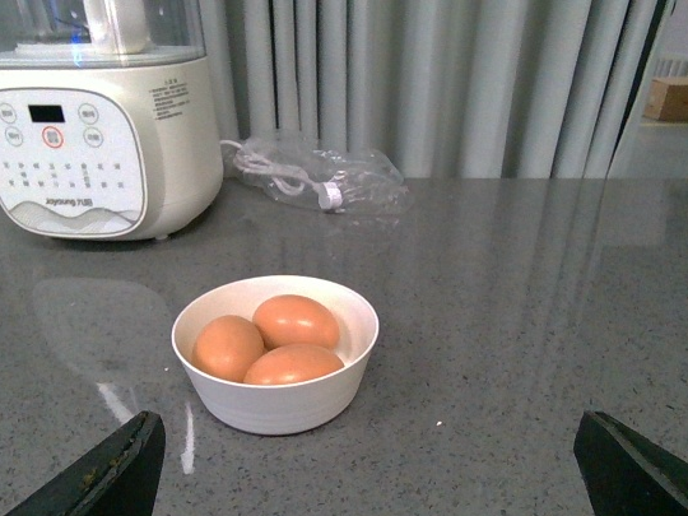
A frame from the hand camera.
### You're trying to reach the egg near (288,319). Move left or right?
left

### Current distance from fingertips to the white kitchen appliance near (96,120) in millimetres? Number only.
418

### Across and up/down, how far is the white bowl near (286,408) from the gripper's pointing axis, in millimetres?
left 25, down 101

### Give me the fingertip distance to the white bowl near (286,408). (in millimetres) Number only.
161

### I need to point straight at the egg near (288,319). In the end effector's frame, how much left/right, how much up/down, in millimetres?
left 28, down 90

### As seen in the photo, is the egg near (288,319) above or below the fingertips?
above

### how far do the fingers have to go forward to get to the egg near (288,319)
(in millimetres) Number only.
191

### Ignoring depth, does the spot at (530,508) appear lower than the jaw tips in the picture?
yes

